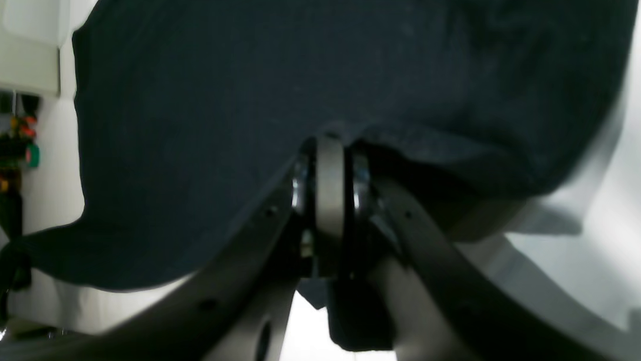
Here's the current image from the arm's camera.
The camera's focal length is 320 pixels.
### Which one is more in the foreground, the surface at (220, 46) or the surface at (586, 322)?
It looks like the surface at (586, 322) is nearer.

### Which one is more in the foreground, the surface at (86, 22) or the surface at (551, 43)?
It looks like the surface at (551, 43) is nearer.

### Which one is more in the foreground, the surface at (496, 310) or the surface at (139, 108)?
It looks like the surface at (496, 310) is nearer.

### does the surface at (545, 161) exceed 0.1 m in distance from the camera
Yes.

